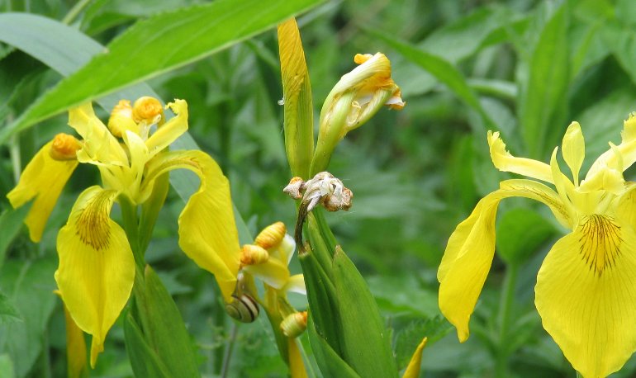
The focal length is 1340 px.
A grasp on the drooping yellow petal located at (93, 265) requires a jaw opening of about two centimetres.
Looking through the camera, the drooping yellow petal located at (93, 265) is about forty-one centimetres away.
